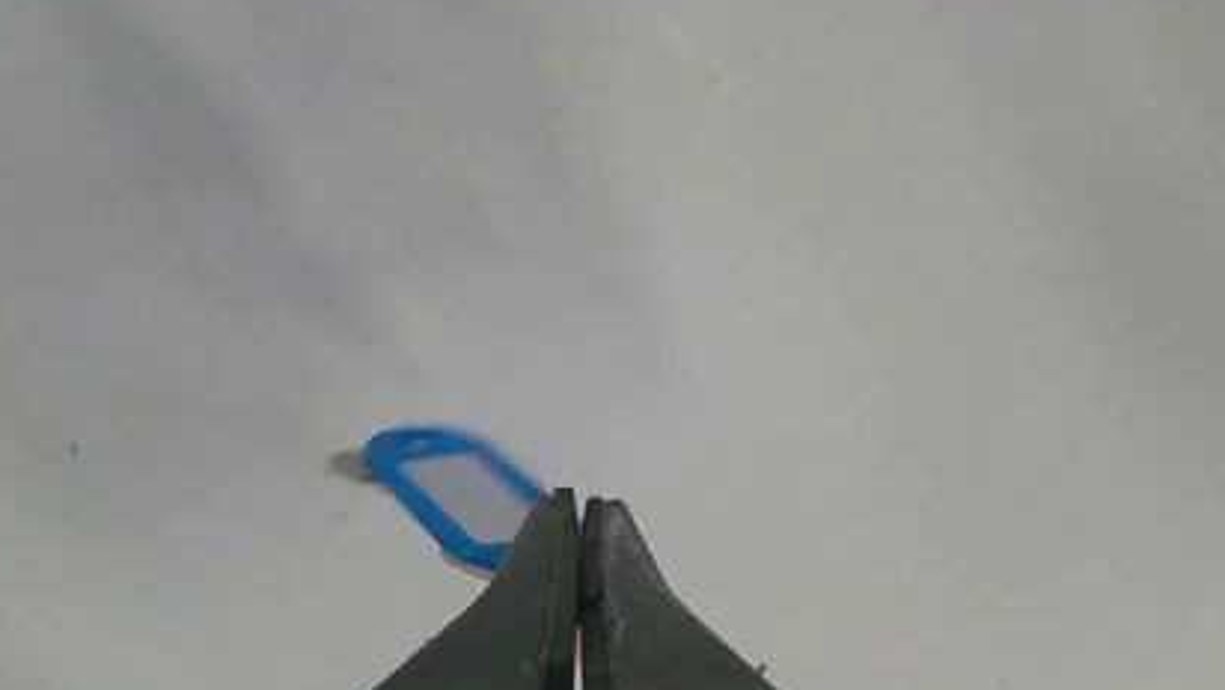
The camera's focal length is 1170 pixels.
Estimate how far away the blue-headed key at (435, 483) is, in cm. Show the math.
Real span ≈ 2.2 cm
Opposite edges: (412, 515), (473, 434)
Span in the image = √((473 - 412)² + (515 - 434)²) = 101 px
Distance from the camera = focal length · real span / span in the image = 1170 · 2.2 / 101 = 25.5 cm
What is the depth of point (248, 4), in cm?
20.5
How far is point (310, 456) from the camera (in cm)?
24.0
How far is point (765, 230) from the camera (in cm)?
22.7
